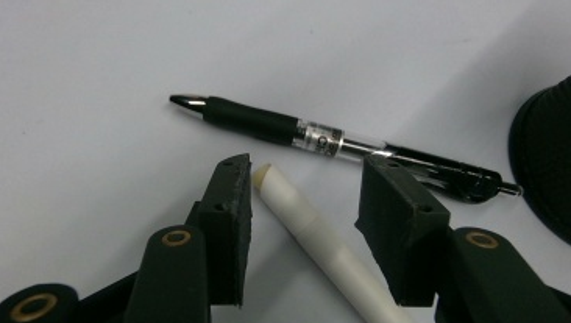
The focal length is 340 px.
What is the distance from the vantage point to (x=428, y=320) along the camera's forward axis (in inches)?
4.52

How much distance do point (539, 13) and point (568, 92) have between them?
7.0 cm

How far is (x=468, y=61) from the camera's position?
0.547ft

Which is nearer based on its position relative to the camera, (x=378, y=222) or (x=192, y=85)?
(x=378, y=222)

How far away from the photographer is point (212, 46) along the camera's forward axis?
157mm

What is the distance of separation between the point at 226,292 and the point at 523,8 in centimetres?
20.7

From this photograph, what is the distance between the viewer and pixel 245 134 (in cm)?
14.4

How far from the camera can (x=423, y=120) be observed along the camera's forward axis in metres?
0.15

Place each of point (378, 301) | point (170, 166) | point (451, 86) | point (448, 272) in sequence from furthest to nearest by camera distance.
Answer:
1. point (451, 86)
2. point (170, 166)
3. point (378, 301)
4. point (448, 272)

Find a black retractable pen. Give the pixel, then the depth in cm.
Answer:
(322,138), 13.6 cm

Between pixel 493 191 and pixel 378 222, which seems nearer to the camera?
pixel 378 222

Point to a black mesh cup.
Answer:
(567, 175)

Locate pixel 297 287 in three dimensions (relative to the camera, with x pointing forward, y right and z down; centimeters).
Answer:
(12.7, 0.4, 4.7)

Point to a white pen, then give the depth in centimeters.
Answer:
[329, 248], 12.1 centimeters

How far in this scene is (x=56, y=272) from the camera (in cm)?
12.1

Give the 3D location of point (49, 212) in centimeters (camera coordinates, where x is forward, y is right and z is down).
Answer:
(12.7, -9.2, 2.0)

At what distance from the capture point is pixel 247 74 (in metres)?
0.15

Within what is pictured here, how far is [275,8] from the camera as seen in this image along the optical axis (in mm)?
167

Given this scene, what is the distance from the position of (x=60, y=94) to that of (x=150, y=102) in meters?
0.04
